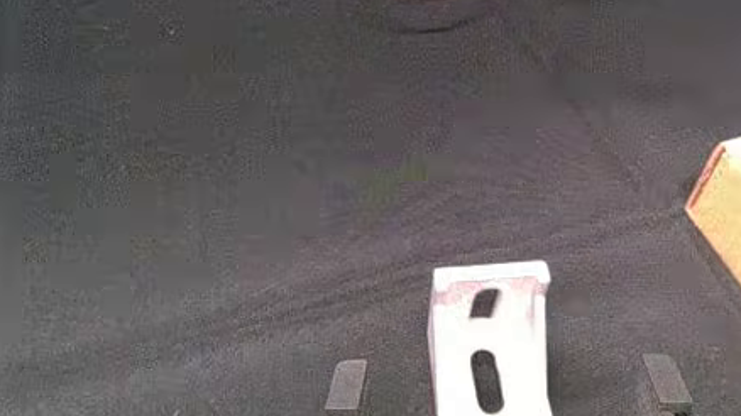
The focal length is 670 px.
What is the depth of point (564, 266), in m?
0.253
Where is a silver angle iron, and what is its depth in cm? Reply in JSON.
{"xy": [493, 354], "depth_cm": 22.0}
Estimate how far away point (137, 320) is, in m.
0.220
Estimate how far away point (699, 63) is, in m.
0.348
